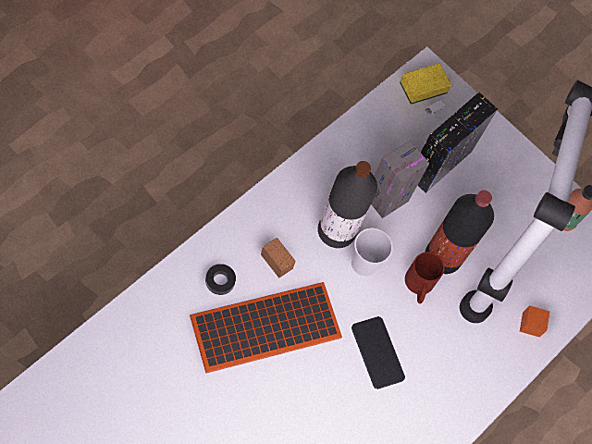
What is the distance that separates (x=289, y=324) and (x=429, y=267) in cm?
34.6

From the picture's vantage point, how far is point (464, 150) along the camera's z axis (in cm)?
241.4

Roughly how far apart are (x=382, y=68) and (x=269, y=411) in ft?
4.816

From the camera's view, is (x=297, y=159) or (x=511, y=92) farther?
(x=511, y=92)

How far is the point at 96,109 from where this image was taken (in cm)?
313.4

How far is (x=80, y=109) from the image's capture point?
3.127m

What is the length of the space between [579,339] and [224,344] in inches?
49.87

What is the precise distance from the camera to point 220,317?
7.364 ft

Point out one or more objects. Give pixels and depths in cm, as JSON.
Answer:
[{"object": "box", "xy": [455, 139], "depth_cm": 228.4}, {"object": "bottle", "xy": [347, 205], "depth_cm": 217.0}]

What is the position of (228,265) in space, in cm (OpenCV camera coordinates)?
(-14.7, 9.5, 229.2)

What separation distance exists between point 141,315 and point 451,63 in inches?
61.65

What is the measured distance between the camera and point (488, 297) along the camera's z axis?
2.227m

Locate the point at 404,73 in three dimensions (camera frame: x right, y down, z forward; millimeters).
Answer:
(260, -354, 2535)

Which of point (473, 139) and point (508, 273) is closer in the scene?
point (508, 273)

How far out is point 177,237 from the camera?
300.3cm

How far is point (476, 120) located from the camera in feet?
7.581

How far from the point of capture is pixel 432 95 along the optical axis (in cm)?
255.0

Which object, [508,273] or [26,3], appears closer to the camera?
[508,273]
